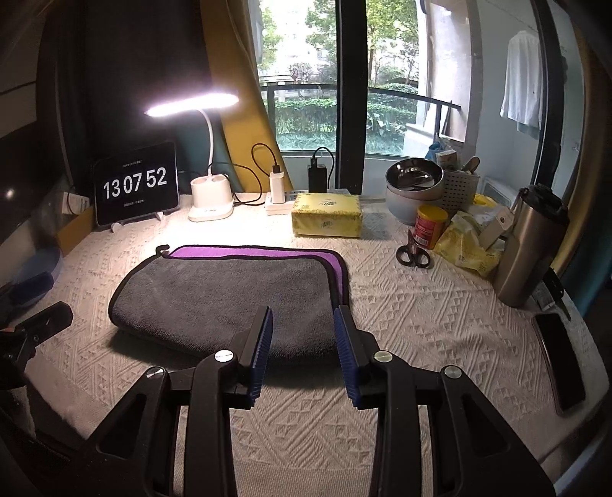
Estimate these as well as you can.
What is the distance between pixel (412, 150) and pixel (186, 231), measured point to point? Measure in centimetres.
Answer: 237.4 cm or so.
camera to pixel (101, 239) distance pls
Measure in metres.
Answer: 0.421 m.
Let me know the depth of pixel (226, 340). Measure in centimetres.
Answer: Pixel (226, 340) sits about 22.1 cm away.
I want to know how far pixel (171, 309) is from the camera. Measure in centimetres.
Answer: About 26.3 cm.
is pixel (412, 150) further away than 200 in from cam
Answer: no
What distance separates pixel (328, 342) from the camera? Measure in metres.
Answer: It's 0.212 m away.
